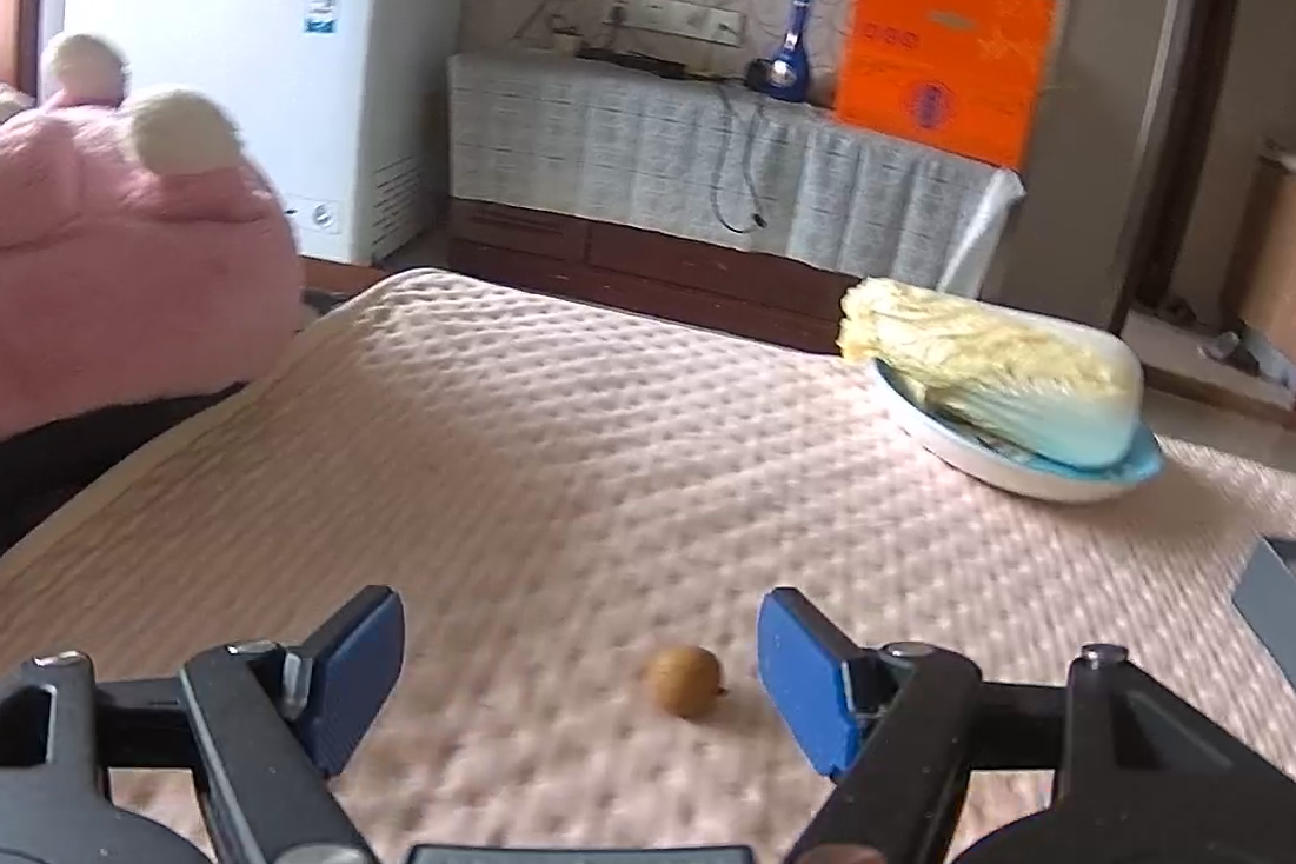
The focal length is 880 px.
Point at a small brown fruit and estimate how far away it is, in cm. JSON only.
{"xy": [679, 673], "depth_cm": 28.4}
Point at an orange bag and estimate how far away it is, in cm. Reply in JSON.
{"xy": [948, 52], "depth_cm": 156.4}
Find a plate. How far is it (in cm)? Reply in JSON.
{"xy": [1007, 466], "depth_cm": 44.3}
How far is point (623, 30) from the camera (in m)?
2.11
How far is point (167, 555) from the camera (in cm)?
31.3
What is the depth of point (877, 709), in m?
0.10
